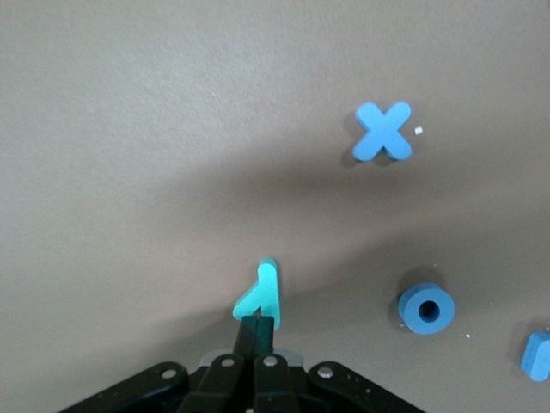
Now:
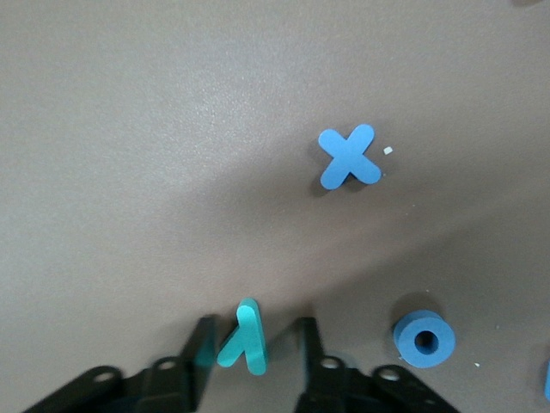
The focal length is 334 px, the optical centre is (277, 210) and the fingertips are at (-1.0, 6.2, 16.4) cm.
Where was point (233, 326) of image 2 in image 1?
[252, 283]
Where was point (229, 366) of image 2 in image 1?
[244, 320]
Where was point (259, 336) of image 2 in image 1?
[276, 294]
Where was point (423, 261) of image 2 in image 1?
[435, 237]
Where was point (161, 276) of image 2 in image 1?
[174, 240]
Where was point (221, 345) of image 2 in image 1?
[238, 300]
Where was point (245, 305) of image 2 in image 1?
[266, 264]
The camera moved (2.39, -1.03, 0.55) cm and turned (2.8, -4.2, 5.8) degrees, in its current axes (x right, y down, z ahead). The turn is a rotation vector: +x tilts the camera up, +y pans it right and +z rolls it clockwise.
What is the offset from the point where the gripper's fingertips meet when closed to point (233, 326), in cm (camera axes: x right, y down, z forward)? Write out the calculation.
In image 1: (252, 283)
Lens distortion: small
Without the rotation = (252, 283) rotated by (-2.8, 4.2, -5.8) degrees = (285, 301)
Parallax in x = 285 - 233 = 52 px
Pixels from centre = 285 - 277 = 8 px
Depth = (focal length * move right - pixels from centre * move ahead) / parallax = (334 * 2.39 - 8 * 0.55) / 52 = (798.26 - 4.4) / 52 = 793.86 / 52 = 15.3 cm
Right of the camera = (x - centre x) * depth / focal length = (233 - 277) * 15.3 / 334 = -2.0 cm
Down from the camera = (y - centre y) * depth / focal length = (326 - 210) * 15.3 / 334 = 5.3 cm
Offset = (right, down, depth) - fingertips = (-2.0, 5.3, 15.3) - (-1.0, 6.2, 16.4) = (-1.0, -0.9, -1.1) cm
Between the fingers? yes
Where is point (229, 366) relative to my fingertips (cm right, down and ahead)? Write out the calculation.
In image 1: (244, 320)
Lens distortion: small
Without the rotation = (244, 320) rotated by (-2.8, 4.2, -5.8) degrees = (280, 340)
Parallax in x = 280 - 229 = 51 px
Pixels from centre = 280 - 277 = 3 px
Depth = (focal length * move right - pixels from centre * move ahead) / parallax = (334 * 2.39 - 3 * 0.55) / 51 = (798.26 - 1.65) / 51 = 796.61 / 51 = 15.6 cm
Right of the camera = (x - centre x) * depth / focal length = (229 - 277) * 15.6 / 334 = -2.2 cm
Down from the camera = (y - centre y) * depth / focal length = (366 - 210) * 15.6 / 334 = 7.3 cm
Offset = (right, down, depth) - fingertips = (-2.2, 7.3, 15.6) - (-1.0, 6.2, 16.4) = (-1.2, 1.1, -0.8) cm
Between the fingers? maybe
